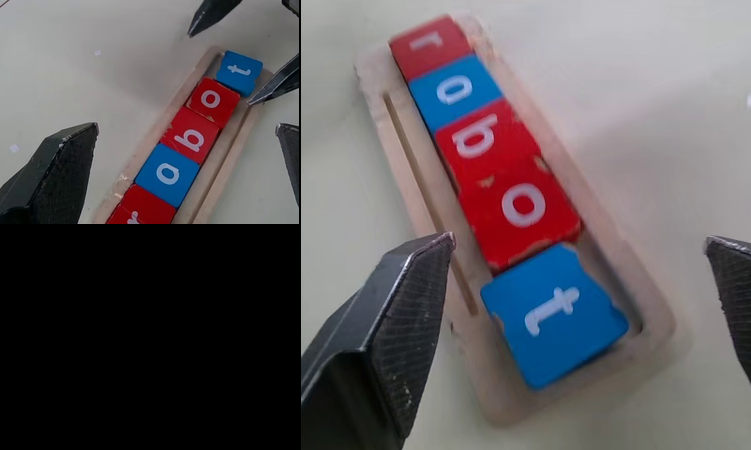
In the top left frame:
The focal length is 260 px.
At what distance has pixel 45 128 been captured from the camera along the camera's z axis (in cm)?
17.7

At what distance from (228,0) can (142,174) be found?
14.6 cm

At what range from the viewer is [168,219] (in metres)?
0.147

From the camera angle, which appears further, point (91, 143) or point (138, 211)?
point (138, 211)

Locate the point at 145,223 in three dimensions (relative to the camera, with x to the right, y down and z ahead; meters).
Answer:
(-0.002, 0.063, 0.146)

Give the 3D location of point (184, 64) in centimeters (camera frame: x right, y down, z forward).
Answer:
(2.7, -3.7, 20.2)

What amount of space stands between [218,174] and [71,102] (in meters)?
0.111

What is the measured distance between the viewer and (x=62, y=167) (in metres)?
0.072

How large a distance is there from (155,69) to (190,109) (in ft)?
0.141

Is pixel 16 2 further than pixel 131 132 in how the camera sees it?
Yes

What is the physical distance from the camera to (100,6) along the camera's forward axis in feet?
0.744

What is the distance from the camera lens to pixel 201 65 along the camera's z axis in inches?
7.98

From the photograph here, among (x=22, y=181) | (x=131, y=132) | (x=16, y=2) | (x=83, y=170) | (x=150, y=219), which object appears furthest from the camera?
(x=16, y=2)

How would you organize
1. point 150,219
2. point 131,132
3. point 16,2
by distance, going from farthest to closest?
point 16,2 > point 131,132 > point 150,219

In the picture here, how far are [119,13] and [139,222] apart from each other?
168 mm

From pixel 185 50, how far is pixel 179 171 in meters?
0.099

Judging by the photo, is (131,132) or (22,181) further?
(131,132)

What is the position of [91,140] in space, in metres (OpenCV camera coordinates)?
(-0.022, 0.011, 0.100)

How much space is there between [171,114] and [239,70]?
0.064 m

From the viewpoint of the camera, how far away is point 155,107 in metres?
0.184

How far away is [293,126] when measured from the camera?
9.3 centimetres

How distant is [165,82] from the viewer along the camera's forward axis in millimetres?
194

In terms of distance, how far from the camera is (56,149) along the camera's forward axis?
73 mm
